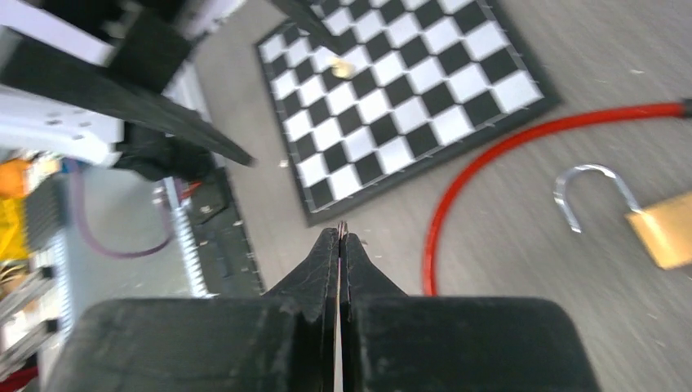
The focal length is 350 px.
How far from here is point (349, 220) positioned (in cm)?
45.0

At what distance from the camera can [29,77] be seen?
0.15 m

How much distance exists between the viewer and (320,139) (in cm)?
46.6

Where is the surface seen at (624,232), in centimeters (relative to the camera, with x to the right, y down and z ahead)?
(25.3, 3.2, 31.9)

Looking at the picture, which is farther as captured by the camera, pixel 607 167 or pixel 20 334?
pixel 20 334

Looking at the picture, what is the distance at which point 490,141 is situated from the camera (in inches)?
15.01

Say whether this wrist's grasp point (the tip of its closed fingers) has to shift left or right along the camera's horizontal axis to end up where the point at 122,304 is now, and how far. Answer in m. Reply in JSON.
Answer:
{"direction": "left", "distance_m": 0.019}

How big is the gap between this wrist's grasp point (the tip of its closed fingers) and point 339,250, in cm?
3.3

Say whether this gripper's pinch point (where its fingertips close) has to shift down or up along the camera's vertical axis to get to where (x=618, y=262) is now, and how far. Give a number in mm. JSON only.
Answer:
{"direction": "down", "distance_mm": 43}

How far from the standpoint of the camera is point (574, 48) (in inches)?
14.25

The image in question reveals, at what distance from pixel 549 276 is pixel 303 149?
0.32 m

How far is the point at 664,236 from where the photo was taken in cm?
29.4

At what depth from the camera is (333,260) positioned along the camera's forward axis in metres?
0.11

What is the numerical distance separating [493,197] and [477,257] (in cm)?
6.6

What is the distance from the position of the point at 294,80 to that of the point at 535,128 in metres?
0.32

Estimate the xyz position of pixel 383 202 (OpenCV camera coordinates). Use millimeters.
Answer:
(43, 6, 433)

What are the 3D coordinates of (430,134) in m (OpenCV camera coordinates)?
(0.093, -0.071, 0.397)

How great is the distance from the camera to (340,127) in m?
0.45

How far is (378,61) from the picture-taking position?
0.44 meters

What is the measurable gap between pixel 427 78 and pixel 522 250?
0.22 meters

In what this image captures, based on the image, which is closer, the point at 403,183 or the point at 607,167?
the point at 607,167

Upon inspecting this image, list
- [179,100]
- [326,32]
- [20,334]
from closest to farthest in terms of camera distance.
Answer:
[326,32], [179,100], [20,334]

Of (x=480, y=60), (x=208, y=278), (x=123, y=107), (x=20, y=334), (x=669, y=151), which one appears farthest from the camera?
(x=20, y=334)

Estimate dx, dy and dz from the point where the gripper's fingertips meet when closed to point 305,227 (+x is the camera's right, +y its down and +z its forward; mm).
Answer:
(-54, 24, 329)

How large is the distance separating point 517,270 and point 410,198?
0.447ft

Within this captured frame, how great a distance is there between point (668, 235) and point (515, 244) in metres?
0.12
